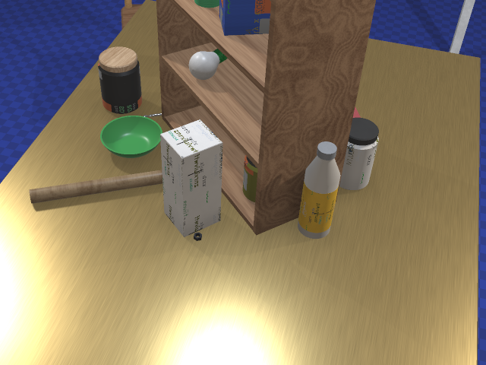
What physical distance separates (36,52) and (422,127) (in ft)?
7.589

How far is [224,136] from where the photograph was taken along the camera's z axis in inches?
51.53

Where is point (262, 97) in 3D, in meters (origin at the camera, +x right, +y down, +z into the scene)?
(0.034, -0.148, 1.165)

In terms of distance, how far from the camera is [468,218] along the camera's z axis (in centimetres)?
118.8

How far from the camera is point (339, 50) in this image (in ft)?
3.139

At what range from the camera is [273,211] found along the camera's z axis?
112.0 cm

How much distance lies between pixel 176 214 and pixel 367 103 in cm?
53.8

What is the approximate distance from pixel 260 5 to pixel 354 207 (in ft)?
1.323

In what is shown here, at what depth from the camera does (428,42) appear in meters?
3.403

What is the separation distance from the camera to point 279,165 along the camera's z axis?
104.9 centimetres

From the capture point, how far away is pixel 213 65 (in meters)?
1.170

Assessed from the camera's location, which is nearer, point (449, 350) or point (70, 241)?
point (449, 350)

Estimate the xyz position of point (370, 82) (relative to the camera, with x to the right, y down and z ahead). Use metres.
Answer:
(0.284, -0.223, 1.487)

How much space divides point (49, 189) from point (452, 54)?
3.255 ft

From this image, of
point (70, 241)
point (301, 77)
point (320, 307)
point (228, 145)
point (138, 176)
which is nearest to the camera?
point (301, 77)

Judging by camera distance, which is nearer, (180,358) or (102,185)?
(180,358)

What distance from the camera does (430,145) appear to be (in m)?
1.333
